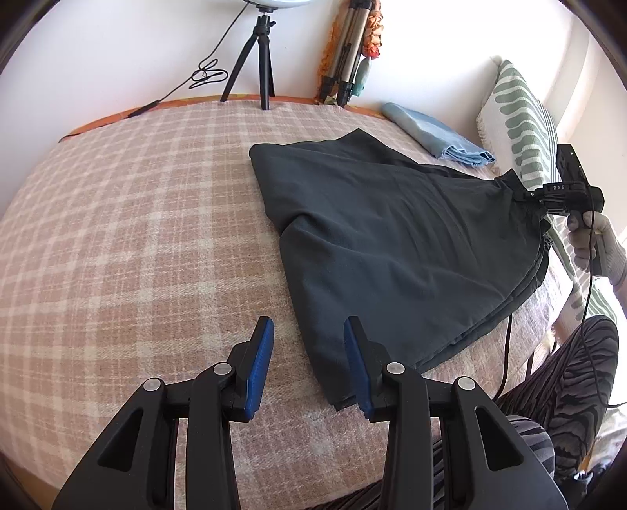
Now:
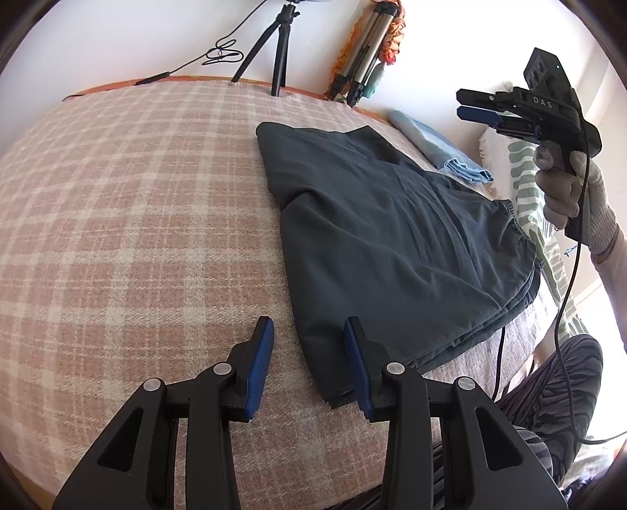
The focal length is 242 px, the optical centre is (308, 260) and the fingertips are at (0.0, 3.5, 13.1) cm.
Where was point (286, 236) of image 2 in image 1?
[286, 261]
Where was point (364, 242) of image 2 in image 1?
[360, 255]
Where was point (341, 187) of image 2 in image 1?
[334, 200]
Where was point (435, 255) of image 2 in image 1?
[434, 254]
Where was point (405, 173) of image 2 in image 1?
[400, 172]
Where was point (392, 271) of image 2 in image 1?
[389, 278]
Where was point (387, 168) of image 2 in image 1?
[381, 170]
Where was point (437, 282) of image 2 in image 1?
[435, 281]
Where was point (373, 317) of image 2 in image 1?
[372, 322]
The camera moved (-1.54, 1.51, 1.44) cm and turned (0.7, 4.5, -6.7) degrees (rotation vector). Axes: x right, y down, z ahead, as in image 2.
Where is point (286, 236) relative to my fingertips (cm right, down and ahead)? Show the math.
In image 1: (286, 261)
Lens distortion: small
Corrected for the turn = (286, 261) rotated by (-0.7, -4.5, 6.7) degrees = (267, 260)
Shift in y = 260 - 236 = 24 px
Pixels from centre = 260 - 260 = 0 px
Depth = (focal length * move down - pixels from centre * move ahead) / shift = (242 * 1.51 - 0 * 1.44) / 24 = (365.42 - 0) / 24 = 365.42 / 24 = 15.2 cm
Right of the camera = (x - centre x) * depth / focal length = (286 - 308) * 15.2 / 242 = -1.4 cm
Down from the camera = (y - centre y) * depth / focal length = (236 - 260) * 15.2 / 242 = -1.5 cm
From the fingertips = (right, down, depth) - fingertips = (-1.4, -1.5, 15.2) - (0.0, 3.5, 13.1) = (-1.4, -5.0, 2.1) cm
Is that point where the fingertips would close? no
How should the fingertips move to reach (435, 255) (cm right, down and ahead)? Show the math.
In image 1: (434, 254)
Lens distortion: large, but it mostly cancels out here
Corrected for the turn = (434, 254) rotated by (-0.7, -4.5, 6.7) degrees = (410, 270)
Shift in x = 410 - 435 = -25 px
Pixels from centre = 410 - 308 = 102 px
Depth = (focal length * move right - pixels from centre * move ahead) / shift = (242 * (-1.54) - 102 * 1.44) / (-25) = (-372.68 - 146.88) / (-25) = -519.56 / (-25) = 20.8 cm
Right of the camera ≈ 12.1 cm
Down from the camera ≈ -0.4 cm
From the fingertips = (right, down, depth) - fingertips = (12.1, -0.4, 20.8) - (0.0, 3.5, 13.1) = (12.1, -3.9, 7.7) cm
Is that point where the fingertips would close? no
